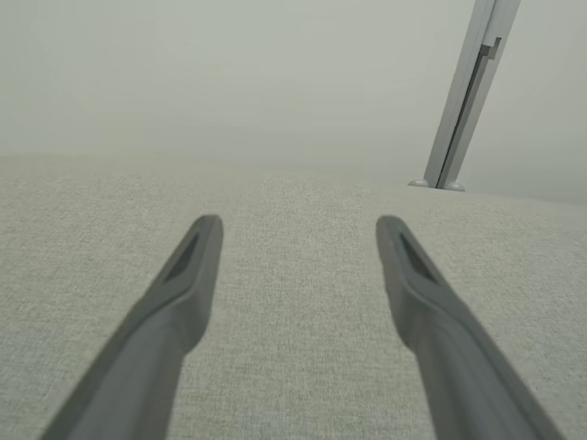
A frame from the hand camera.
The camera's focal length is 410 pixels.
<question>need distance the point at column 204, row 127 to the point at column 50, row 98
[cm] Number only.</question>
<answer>27.6</answer>
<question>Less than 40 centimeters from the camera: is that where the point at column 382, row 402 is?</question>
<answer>yes</answer>
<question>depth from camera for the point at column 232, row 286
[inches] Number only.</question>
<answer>10.9</answer>
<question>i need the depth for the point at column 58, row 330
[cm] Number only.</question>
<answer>23.9</answer>
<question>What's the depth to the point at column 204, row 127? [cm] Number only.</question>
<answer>73.2</answer>
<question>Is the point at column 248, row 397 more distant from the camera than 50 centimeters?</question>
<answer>no</answer>
